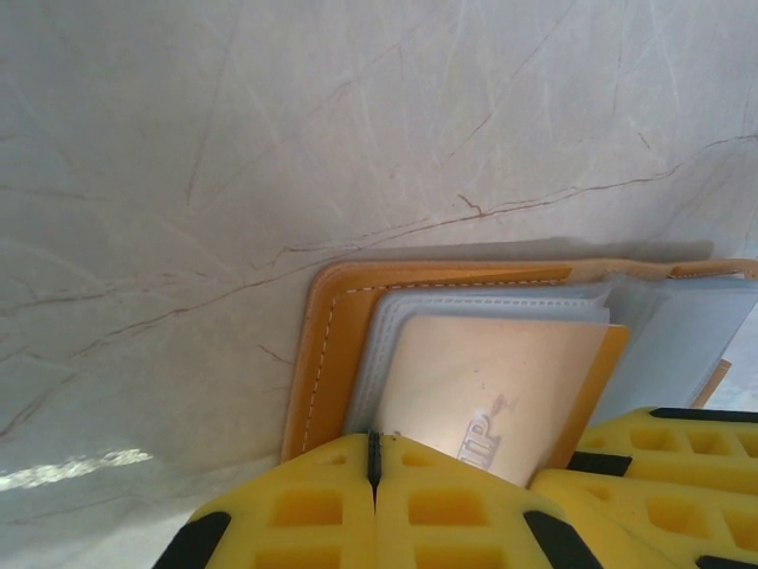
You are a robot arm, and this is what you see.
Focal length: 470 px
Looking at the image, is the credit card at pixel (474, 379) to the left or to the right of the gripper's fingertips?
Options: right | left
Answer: right
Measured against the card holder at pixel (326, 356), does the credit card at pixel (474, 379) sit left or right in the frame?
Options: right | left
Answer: right
